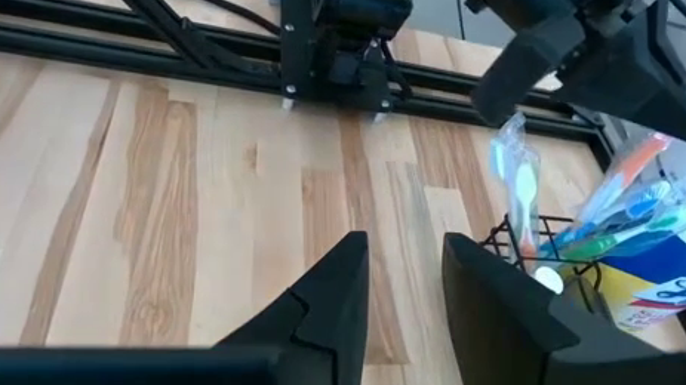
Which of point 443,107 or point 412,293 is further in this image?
point 443,107

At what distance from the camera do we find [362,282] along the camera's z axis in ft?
0.279

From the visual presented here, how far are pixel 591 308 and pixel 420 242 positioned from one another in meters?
0.159

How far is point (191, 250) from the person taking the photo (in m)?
0.394

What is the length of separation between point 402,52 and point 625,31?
1.402ft

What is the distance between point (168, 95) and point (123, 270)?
0.193 meters

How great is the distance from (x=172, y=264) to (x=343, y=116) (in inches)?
9.77

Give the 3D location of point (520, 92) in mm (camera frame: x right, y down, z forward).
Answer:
(82, -46, 216)

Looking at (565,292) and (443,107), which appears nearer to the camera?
(565,292)

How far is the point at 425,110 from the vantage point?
0.572 meters

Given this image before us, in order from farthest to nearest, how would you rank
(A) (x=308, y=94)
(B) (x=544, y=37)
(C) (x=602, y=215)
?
(A) (x=308, y=94) > (C) (x=602, y=215) > (B) (x=544, y=37)

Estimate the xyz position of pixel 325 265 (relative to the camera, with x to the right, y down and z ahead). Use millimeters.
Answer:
(-3, 13, 86)

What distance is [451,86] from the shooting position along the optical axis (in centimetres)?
61.5

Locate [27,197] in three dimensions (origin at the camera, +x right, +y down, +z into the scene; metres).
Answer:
(-0.245, 0.004, 0.380)

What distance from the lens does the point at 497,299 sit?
0.072 m

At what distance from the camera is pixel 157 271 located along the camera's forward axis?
37.6 centimetres

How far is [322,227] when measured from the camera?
442 mm

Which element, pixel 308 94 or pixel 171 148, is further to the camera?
pixel 308 94

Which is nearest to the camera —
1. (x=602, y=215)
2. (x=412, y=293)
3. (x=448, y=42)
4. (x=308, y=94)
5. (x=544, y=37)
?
(x=544, y=37)

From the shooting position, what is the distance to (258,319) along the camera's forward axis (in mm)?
67

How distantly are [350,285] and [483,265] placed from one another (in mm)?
25

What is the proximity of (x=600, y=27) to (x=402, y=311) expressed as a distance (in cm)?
27.3

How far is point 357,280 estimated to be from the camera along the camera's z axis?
0.264ft
